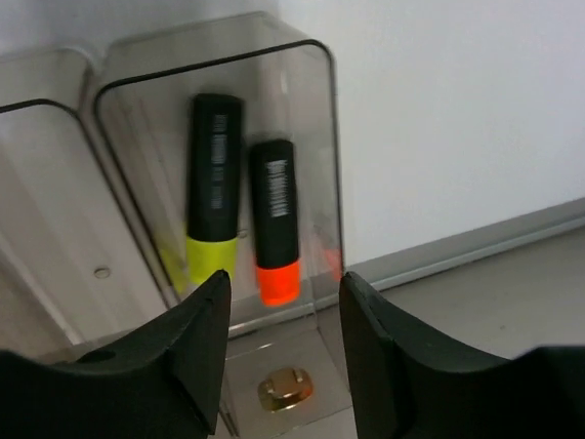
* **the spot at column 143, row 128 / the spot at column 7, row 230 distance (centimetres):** 8.2
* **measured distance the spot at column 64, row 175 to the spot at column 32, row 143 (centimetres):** 1.9
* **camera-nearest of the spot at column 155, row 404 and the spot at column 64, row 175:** spot at column 155, row 404
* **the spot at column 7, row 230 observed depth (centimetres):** 18.9
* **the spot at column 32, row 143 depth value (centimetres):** 17.1
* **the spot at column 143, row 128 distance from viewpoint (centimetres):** 18.2
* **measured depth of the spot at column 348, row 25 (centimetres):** 18.6
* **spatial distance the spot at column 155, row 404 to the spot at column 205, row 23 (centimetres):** 15.2
